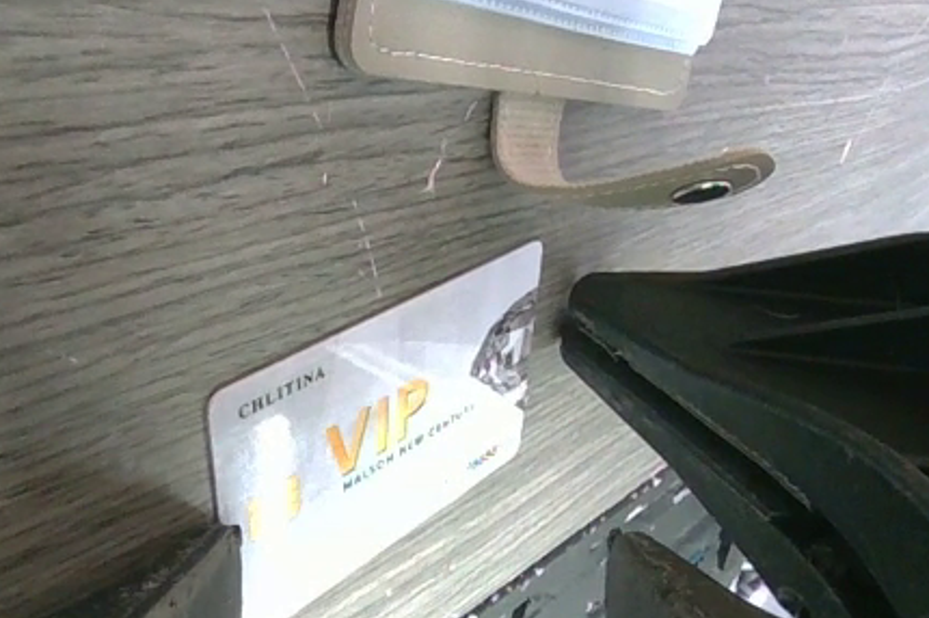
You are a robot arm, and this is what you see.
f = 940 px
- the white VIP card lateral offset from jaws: Left by 0.8cm
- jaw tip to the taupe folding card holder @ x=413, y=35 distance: 7.6cm
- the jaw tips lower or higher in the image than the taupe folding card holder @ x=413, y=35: Lower
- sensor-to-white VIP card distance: 16.9cm
